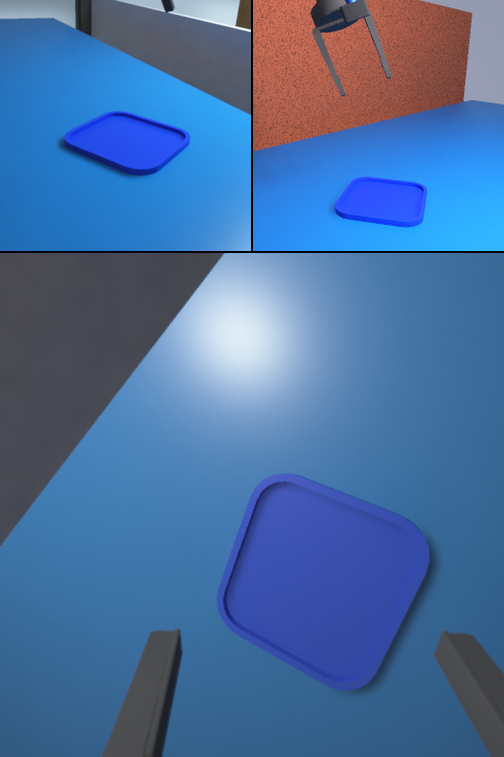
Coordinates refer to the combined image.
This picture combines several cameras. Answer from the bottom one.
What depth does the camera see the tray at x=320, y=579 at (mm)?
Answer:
338 millimeters
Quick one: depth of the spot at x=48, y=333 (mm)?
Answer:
545 millimeters
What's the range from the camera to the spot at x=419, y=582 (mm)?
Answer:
300 millimeters
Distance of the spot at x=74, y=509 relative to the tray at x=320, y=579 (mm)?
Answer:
309 millimeters
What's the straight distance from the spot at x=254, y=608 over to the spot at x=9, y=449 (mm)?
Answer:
604 millimeters
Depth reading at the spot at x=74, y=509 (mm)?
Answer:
445 millimeters
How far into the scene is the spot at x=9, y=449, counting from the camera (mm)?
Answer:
689 millimeters
